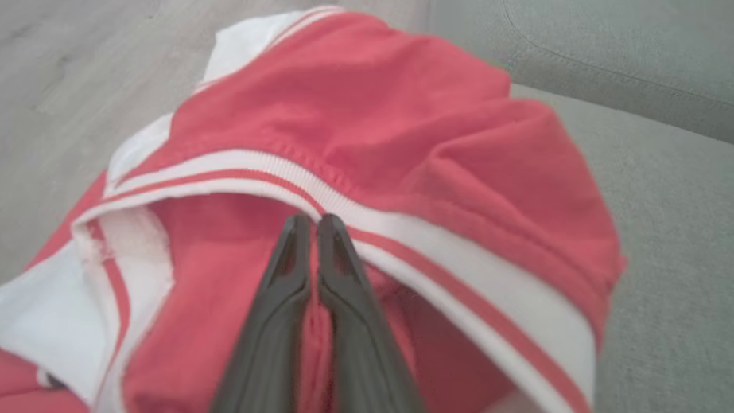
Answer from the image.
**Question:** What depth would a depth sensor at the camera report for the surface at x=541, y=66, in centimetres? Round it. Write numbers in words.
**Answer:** Forty-four centimetres

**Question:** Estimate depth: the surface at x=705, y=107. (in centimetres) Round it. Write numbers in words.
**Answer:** Forty-four centimetres

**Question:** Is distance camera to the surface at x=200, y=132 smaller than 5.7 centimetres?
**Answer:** No

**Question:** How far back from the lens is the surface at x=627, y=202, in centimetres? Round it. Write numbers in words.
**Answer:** Twenty-three centimetres

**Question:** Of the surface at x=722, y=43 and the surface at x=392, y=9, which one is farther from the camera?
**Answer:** The surface at x=392, y=9

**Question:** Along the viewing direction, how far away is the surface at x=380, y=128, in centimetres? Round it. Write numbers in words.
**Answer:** Thirteen centimetres

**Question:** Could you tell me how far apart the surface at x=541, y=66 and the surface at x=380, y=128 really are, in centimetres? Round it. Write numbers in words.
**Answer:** Thirty-eight centimetres

